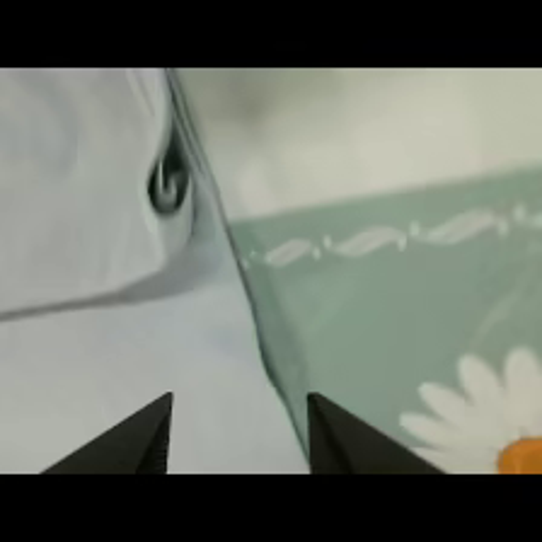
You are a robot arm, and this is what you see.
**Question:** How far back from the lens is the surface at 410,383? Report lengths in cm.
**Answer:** 25.2

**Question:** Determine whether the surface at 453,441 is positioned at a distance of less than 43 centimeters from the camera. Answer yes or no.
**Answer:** yes

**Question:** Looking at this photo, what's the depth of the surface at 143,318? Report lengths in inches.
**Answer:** 12.1

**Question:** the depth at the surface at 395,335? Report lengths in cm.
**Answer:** 24.3

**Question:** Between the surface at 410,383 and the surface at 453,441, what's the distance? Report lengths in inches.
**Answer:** 1.4

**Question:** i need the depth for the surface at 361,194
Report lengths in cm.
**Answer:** 22.1

